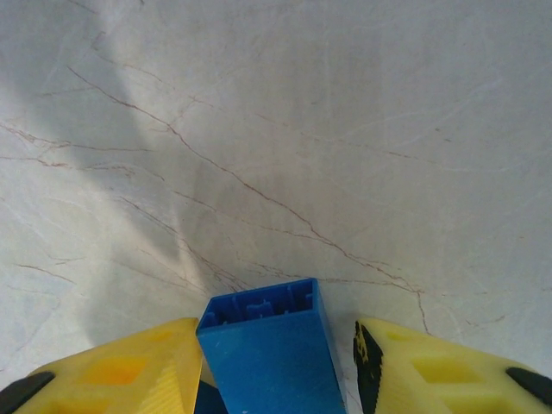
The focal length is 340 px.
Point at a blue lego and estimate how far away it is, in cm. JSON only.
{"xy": [263, 336], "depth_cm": 8.1}
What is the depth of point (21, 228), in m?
0.097
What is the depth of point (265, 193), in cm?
8.6
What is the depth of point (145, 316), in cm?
10.3
